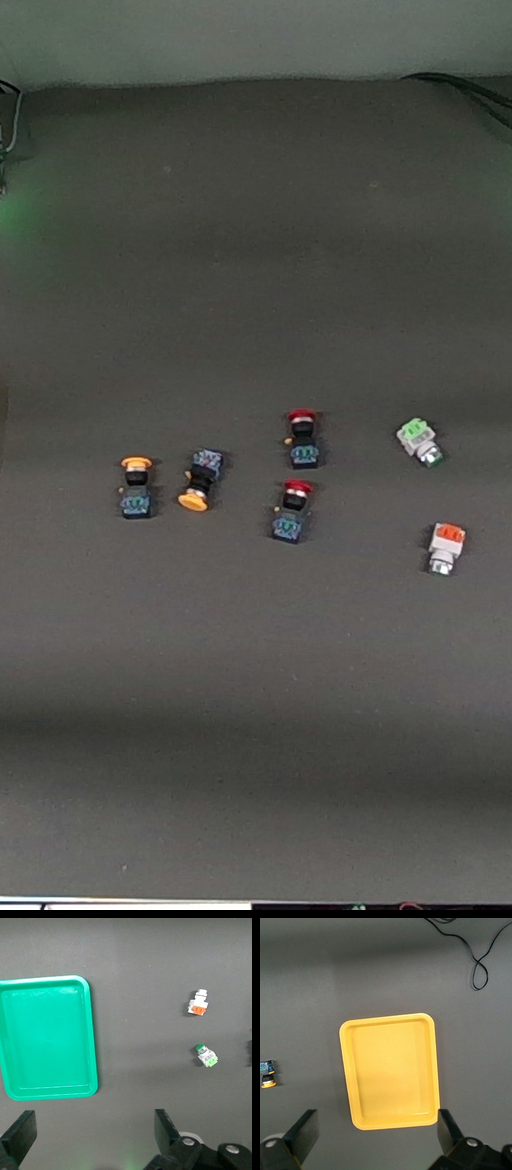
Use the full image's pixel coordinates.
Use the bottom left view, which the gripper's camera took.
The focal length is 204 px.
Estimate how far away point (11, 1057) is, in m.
0.577
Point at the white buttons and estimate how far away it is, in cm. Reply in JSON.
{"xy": [199, 1004], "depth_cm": 51.9}
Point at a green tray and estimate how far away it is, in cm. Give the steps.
Position in the image: (44, 1039)
Endpoints: (37, 978), (47, 1099)
Span in the image = sqrt((47 - 37)^2 + (1099 - 978)^2) = 121 px
Real span ≈ 33.1 cm
Distance = focal length * real span / span in the image = 204 * 33.1 / 121 = 55.8 cm
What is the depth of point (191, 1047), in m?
0.574
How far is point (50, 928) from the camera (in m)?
0.504
